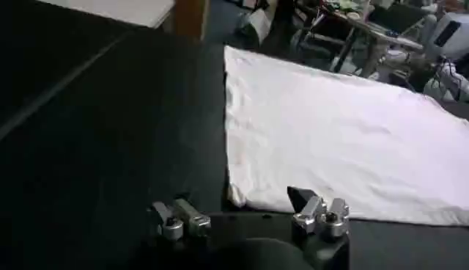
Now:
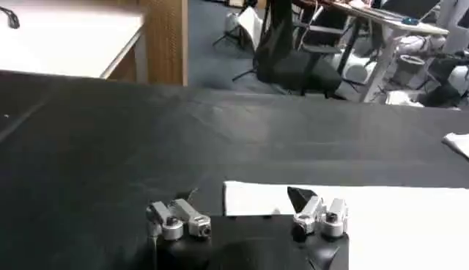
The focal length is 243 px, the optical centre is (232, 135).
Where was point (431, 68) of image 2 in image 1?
[410, 80]
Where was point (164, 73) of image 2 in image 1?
hidden
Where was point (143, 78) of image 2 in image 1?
hidden
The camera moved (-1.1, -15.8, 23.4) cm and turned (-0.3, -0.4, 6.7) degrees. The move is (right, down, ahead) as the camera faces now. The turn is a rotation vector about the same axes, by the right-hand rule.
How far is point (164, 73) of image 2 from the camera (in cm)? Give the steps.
Same point in image 1: hidden, so can't triangulate
Depth by eye ≈ 94.2 cm
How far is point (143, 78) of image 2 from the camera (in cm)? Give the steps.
Same point in image 1: hidden, so can't triangulate
Depth by eye ≈ 99.1 cm
